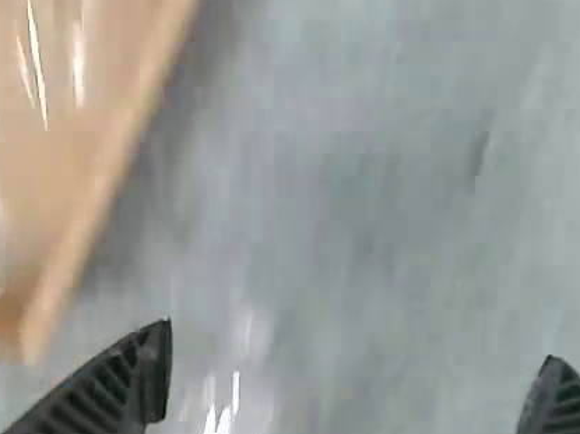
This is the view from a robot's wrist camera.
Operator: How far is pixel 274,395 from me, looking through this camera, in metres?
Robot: Roughly 0.248 metres from the viewpoint.
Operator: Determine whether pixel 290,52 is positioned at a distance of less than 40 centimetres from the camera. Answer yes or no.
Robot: yes
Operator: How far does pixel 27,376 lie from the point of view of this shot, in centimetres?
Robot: Somewhere near 22.1 centimetres.
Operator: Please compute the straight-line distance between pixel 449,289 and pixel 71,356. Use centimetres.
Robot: Around 15.6 centimetres.
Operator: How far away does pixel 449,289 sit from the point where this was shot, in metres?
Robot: It's 0.273 metres away.
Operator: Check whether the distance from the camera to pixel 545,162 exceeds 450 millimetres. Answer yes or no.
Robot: no
